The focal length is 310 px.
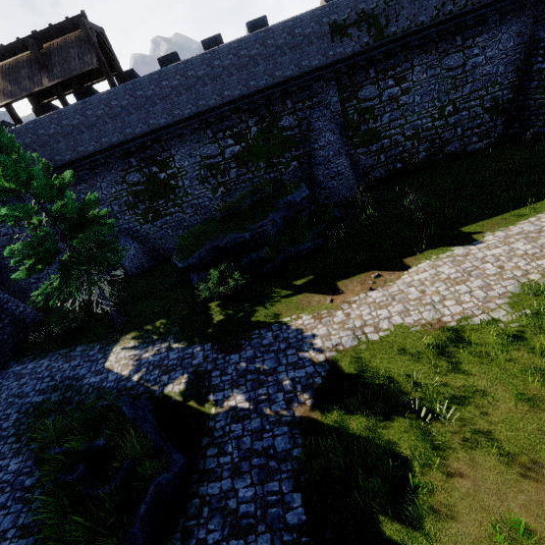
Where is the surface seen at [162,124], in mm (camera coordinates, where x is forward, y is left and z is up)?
(17412, 6325, 8495)

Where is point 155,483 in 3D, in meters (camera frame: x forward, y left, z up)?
(7.63, 2.85, -5.10)

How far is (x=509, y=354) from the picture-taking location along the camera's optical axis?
27.6 ft

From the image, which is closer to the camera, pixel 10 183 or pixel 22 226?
pixel 10 183

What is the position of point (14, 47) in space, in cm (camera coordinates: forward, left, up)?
(1636, 1437, 1250)

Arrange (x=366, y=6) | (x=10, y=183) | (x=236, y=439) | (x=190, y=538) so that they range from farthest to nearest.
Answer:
(x=366, y=6) → (x=10, y=183) → (x=236, y=439) → (x=190, y=538)

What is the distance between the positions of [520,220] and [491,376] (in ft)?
27.8

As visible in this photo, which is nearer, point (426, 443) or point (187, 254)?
point (426, 443)

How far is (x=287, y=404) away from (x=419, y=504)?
3910mm

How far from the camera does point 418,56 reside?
58.8 ft

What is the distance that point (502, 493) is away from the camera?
20.7 feet

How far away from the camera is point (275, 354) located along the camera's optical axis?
11.2m

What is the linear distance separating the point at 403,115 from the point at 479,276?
12724 mm

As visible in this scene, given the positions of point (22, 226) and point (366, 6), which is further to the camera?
point (22, 226)

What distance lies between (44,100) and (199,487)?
24099 mm

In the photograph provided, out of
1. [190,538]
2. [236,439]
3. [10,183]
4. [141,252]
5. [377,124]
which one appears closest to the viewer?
[190,538]

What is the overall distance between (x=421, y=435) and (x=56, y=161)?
21.6 m

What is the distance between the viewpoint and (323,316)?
12.0 meters

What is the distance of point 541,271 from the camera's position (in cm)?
1078

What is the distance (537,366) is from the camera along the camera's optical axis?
812 cm

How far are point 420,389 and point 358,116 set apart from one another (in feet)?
53.9

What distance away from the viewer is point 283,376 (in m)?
10.3

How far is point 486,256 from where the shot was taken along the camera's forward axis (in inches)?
477
